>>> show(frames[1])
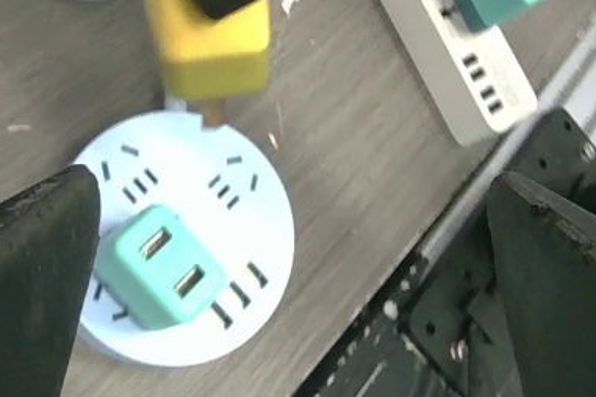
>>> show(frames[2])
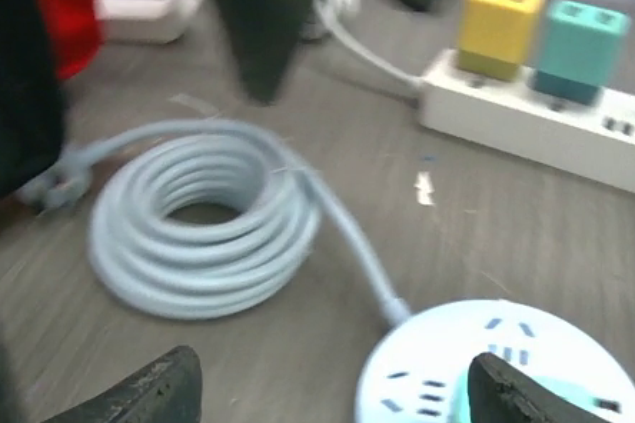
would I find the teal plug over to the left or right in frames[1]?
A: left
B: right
A
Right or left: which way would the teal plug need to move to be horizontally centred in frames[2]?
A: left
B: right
A
